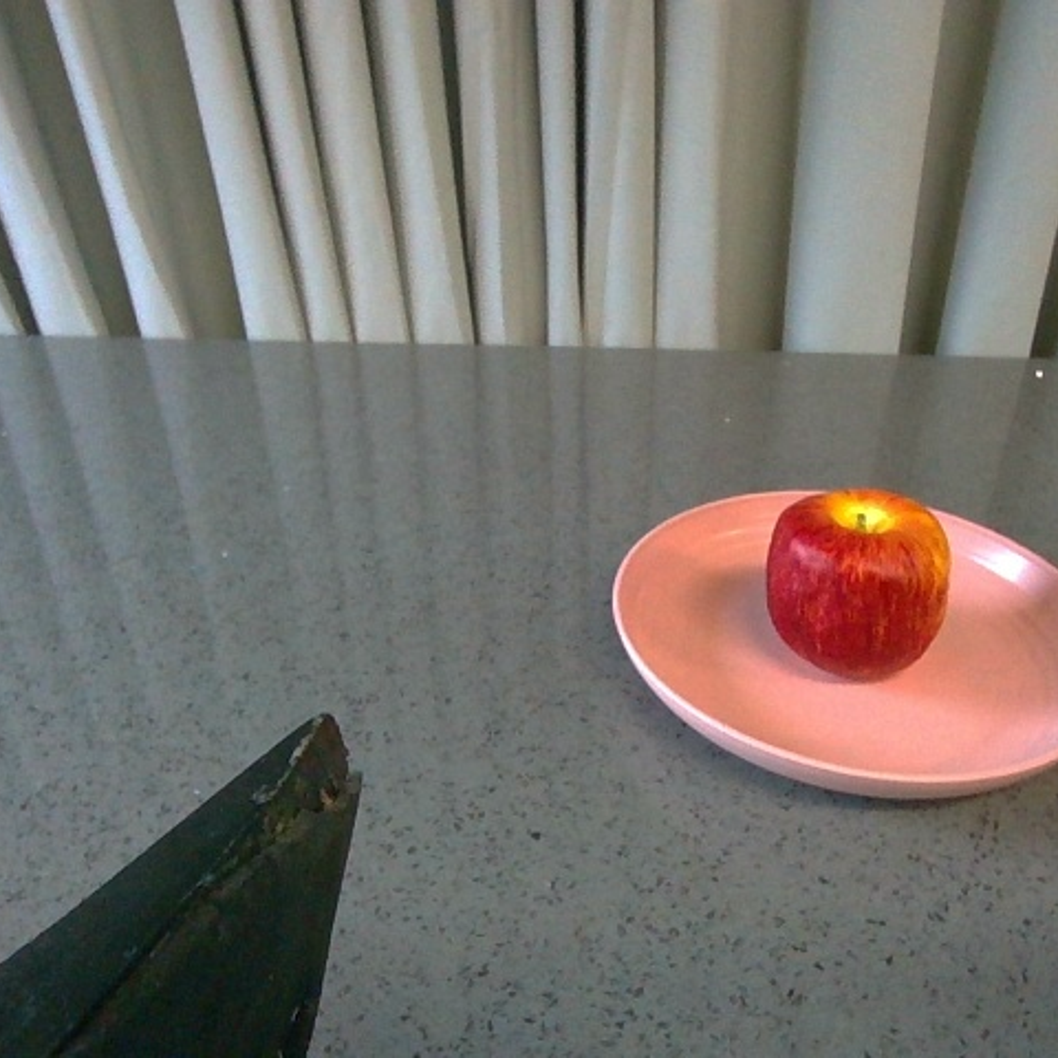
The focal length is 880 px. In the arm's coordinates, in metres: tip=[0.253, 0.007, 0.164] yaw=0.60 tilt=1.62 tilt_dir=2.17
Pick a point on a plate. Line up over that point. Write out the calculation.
Plate: at (1001, 699)
Spot straight below the gripper: below the picture
Offset right in the picture ≈ 0.143 m
Offset up in the picture ≈ 0.190 m
Picture right, in the arm's axes = (cos(yaw), sin(yaw)) = (cos(0.60), sin(0.60)) = (0.825, 0.565)
Picture up, in the arm's axes = (-sin(yaw), cos(yaw)) = (-0.565, 0.825)
Move = offset right * picture right + offset up * picture up = 0.143 * (0.825, 0.565) + 0.190 * (-0.565, 0.825) = (0.011, 0.238) m
Target = tip + move = (0.253, 0.007) + (0.011, 0.238) = (0.264, 0.245) m
Length of the move = sqrt(0.011^2 + 0.238^2) = 0.238 m
Lined up already (within 0.02 m)? 0.238 >= 0.02, so no
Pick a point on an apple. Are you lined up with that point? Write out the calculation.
Apple: at (858, 556)
Spot straight below the gripper: below the picture
Offset right in the picture ≈ 0.079 m
Offset up in the picture ≈ 0.193 m
Picture right, in the arm's axes = (cos(yaw), sin(yaw)) = (cos(0.60), sin(0.60)) = (0.825, 0.565)
Picture up, in the arm's axes = (-sin(yaw), cos(yaw)) = (-0.565, 0.825)
Move = offset right * picture right + offset up * picture up = 0.079 * (0.825, 0.565) + 0.193 * (-0.565, 0.825) = (-0.044, 0.204) m
Target = tip + move = (0.253, 0.007) + (-0.044, 0.204) = (0.209, 0.211) m
Length of the move = sqrt((-0.044)^2 + 0.204^2) = 0.209 m
Lined up (within 0.02 m)? 0.209 >= 0.02, so no
